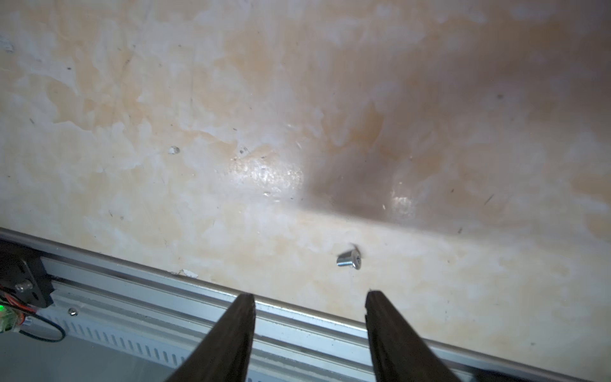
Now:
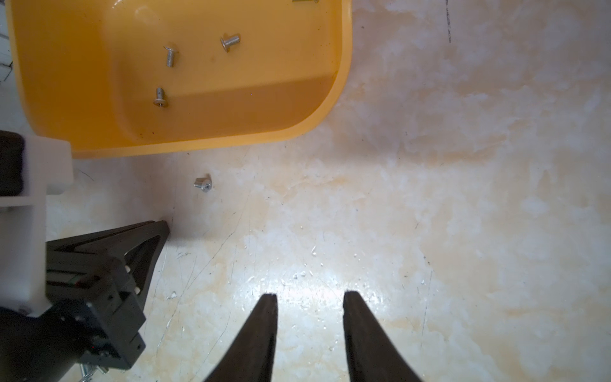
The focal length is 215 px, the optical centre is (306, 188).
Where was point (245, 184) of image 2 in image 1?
out of view
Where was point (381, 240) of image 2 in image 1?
out of view
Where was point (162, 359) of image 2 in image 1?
[69, 11]
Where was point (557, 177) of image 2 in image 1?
out of view
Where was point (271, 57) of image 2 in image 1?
out of view
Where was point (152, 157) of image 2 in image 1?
out of view
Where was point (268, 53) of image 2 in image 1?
out of view
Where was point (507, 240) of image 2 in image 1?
out of view
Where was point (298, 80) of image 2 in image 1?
out of view
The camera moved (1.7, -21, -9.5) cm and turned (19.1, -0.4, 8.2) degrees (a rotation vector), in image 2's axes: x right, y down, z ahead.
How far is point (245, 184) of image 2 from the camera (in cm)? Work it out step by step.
In image 1: out of view, so can't triangulate
Estimated depth ≈ 21.0 cm
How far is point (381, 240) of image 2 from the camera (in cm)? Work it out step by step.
In image 1: out of view, so can't triangulate
Estimated depth ≈ 19.4 cm
